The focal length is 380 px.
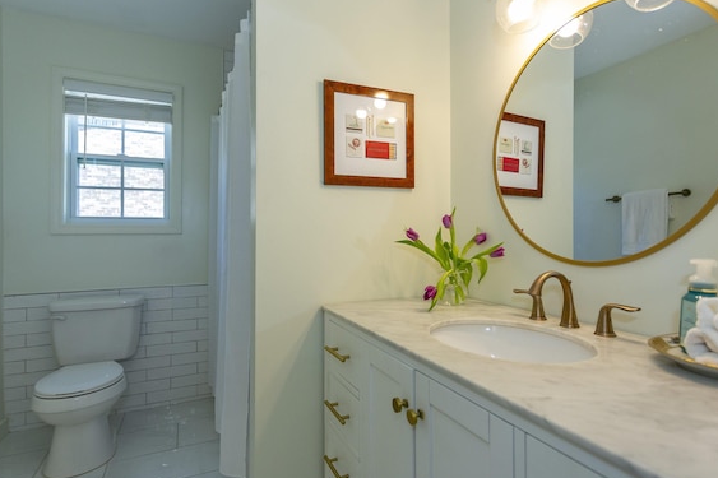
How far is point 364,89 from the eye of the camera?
1.46 meters

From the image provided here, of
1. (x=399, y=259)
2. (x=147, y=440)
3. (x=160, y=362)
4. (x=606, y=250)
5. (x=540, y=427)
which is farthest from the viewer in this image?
(x=160, y=362)

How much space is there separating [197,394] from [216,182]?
1.48 metres

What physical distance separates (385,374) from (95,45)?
9.06ft

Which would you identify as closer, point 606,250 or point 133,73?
point 606,250

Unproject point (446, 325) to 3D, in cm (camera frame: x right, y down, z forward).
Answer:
(27, 26, 113)

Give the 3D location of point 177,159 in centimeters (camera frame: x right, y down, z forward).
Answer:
(-123, -54, 261)

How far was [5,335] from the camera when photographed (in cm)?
225

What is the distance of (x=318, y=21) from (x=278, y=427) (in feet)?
4.93

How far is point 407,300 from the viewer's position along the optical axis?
4.88 feet

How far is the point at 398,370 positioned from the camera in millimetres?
892

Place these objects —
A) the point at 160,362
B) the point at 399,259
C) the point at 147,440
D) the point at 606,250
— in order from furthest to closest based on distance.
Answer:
the point at 160,362, the point at 147,440, the point at 399,259, the point at 606,250

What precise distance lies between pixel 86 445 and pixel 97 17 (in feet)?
7.99

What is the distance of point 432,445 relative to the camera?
773mm

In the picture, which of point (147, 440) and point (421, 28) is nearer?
point (421, 28)

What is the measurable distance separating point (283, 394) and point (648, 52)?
1513 mm

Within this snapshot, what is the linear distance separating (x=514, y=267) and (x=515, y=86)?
2.10 ft

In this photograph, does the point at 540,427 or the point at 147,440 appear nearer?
the point at 540,427

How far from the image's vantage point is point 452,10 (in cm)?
163

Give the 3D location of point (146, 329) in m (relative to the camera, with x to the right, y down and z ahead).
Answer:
(-1.41, 0.60, 2.54)

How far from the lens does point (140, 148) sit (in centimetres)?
261

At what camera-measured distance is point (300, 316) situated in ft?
4.53

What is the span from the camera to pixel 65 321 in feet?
7.22
